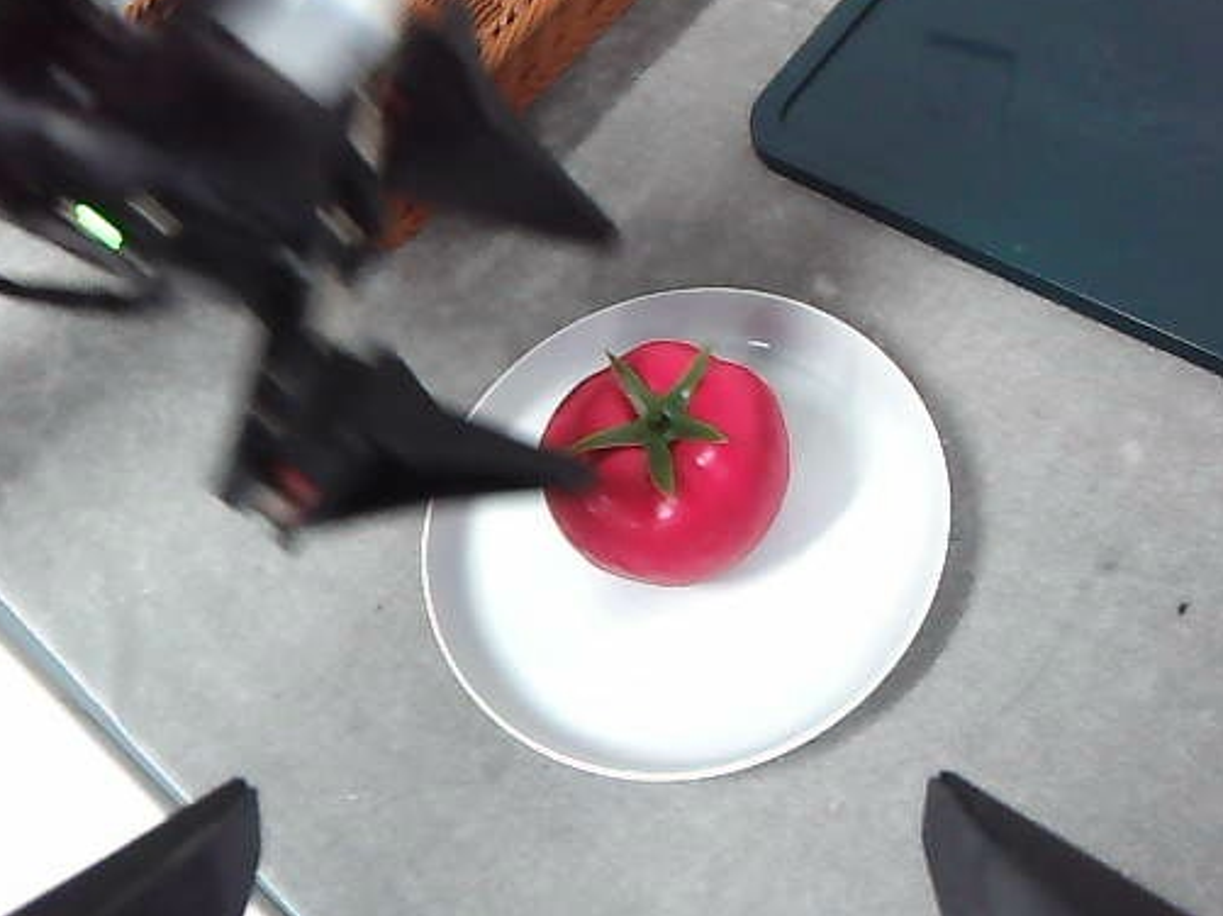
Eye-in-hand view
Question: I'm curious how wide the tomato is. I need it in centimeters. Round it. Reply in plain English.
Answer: That'd be about 8 cm.

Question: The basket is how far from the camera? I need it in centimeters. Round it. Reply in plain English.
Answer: The camera is 43 cm from the basket.

